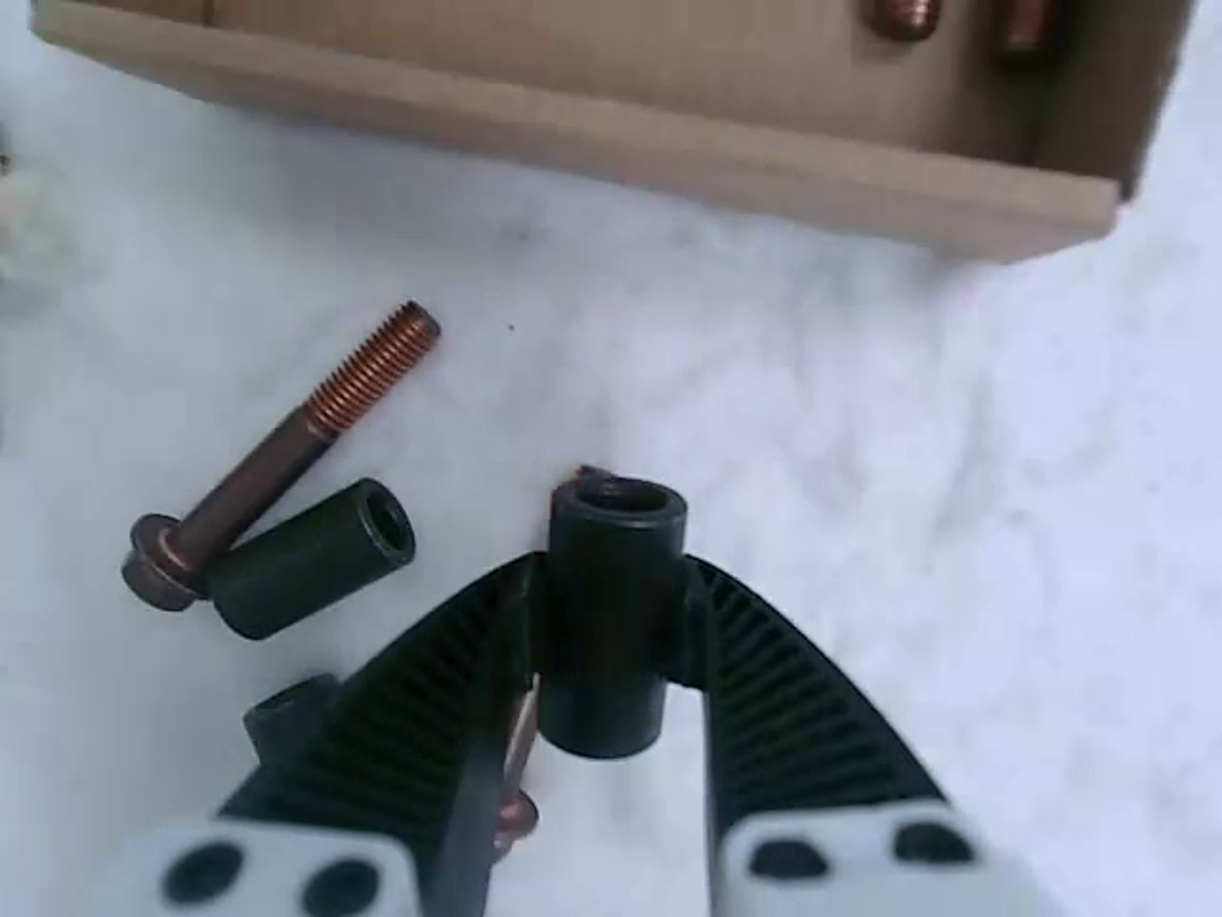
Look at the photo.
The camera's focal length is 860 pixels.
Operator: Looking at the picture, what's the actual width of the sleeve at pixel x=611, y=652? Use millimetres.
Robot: approximately 19 mm
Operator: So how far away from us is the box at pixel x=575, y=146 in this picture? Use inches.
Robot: approximately 4.9 in
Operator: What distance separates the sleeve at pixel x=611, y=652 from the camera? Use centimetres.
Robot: approximately 12.0 cm
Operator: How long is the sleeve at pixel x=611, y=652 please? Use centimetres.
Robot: approximately 4.1 cm
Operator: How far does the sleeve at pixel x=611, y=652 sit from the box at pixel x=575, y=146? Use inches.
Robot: approximately 2.9 in
